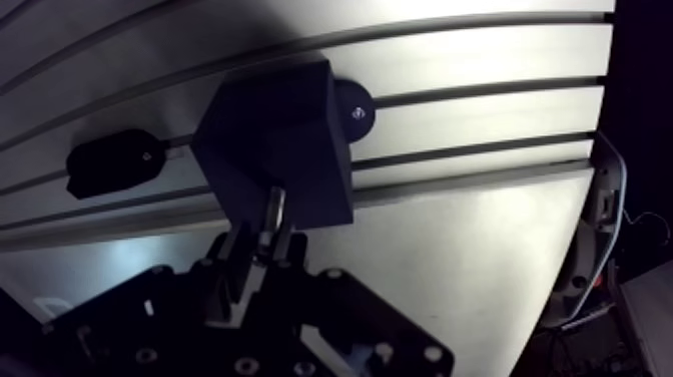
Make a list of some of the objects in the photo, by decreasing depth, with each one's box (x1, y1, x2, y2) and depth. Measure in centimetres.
1. dark blue rounded bracket: [334, 79, 376, 143], 23.7 cm
2. dark blue box: [191, 61, 353, 231], 19.1 cm

